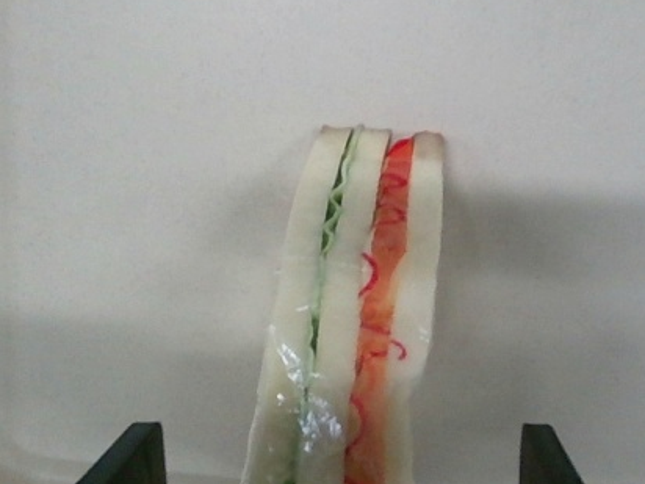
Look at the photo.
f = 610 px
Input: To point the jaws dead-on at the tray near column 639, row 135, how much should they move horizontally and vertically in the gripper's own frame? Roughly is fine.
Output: right by 10 cm; up by 8 cm
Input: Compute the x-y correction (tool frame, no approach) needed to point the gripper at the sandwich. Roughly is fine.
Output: right by 0 cm; up by 3 cm
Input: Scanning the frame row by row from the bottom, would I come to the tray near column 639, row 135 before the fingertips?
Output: no
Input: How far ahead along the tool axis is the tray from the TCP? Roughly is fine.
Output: 8 cm
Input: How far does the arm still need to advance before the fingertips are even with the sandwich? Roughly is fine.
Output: 1 cm
